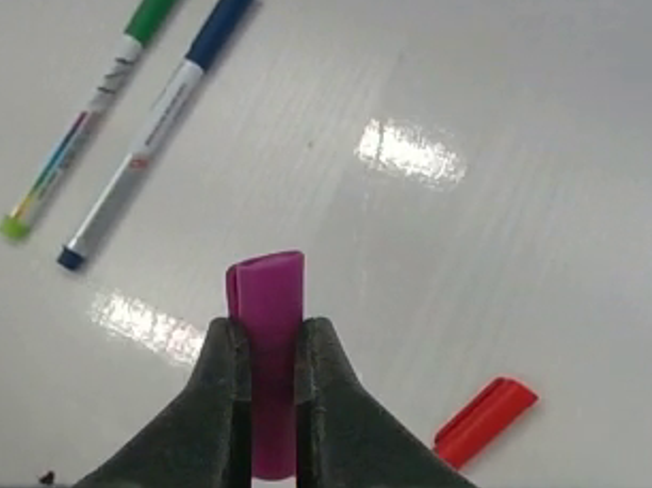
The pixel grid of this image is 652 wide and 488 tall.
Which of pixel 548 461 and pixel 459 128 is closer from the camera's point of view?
pixel 548 461

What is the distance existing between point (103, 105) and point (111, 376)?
0.12 metres

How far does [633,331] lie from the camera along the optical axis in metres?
0.29

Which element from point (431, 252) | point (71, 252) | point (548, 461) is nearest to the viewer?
point (548, 461)

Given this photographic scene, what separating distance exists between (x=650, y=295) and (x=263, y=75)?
17.2 cm

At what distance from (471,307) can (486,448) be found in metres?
0.05

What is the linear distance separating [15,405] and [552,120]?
23.6cm

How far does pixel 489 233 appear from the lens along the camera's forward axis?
1.008ft

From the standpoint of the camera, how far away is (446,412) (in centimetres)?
29.2

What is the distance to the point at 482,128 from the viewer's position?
319mm

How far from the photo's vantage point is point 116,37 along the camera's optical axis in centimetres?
37.0

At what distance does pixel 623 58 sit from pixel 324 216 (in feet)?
0.41

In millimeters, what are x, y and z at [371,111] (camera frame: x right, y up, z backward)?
(18, 52, -331)

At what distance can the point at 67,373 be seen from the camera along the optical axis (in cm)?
32.8

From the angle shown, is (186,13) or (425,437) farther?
(186,13)

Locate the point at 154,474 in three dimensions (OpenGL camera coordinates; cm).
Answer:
(-1.7, -2.2, -8.0)

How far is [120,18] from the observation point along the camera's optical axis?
373 mm

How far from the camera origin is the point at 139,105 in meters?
0.36

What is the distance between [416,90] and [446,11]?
36 mm

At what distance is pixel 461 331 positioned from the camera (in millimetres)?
299

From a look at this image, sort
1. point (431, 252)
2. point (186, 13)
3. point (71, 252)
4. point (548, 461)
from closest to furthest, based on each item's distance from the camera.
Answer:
point (548, 461)
point (431, 252)
point (71, 252)
point (186, 13)

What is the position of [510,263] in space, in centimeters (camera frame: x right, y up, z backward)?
(6.5, -0.7, -30.2)

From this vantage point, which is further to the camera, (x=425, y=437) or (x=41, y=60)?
(x=41, y=60)
